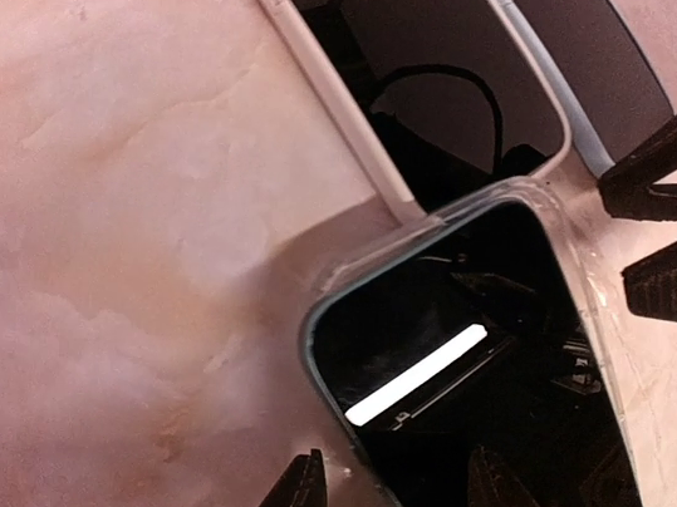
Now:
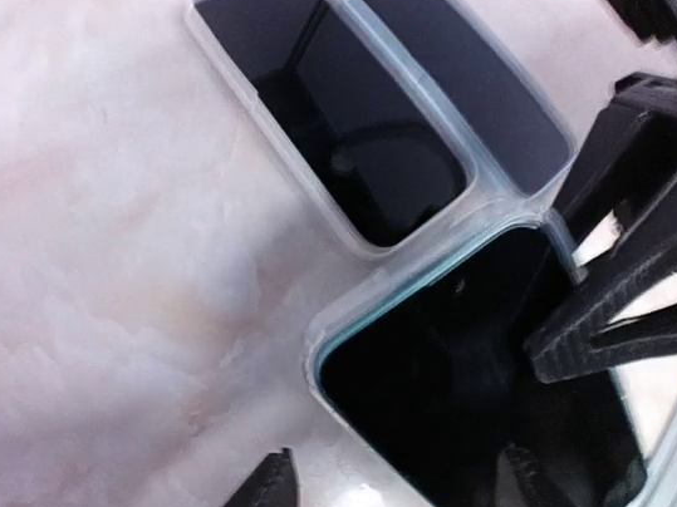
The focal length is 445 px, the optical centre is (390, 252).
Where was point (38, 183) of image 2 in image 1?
out of view
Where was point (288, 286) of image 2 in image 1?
[309, 264]
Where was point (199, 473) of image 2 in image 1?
out of view
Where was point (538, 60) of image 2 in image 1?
[631, 13]
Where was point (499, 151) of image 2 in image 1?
[595, 109]
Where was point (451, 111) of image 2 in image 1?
[541, 50]
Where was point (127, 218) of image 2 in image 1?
[94, 156]
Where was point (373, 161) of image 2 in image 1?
[442, 100]
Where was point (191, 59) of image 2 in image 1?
out of view
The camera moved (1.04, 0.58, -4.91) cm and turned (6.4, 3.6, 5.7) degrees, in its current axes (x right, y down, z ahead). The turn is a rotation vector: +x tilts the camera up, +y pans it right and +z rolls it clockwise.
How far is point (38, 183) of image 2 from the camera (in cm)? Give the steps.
Match in image 1: out of view, so can't triangulate
Depth ~ 13.1 cm
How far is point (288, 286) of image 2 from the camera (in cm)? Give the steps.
Match in image 1: (309, 264)
Lens distortion: small
Corrected for the turn = (309, 264) rotated by (-6.4, -3.6, -5.7) degrees = (283, 324)
Parallax in y = 324 - 286 = 38 px
Pixels from centre = 324 - 252 = 72 px
Depth = (focal length * move down - pixels from centre * move ahead) / parallax = (445 * 0.58 - 72 * (-4.91)) / 38 = (258.1 - (-353.52)) / 38 = 611.62 / 38 = 16.1 cm
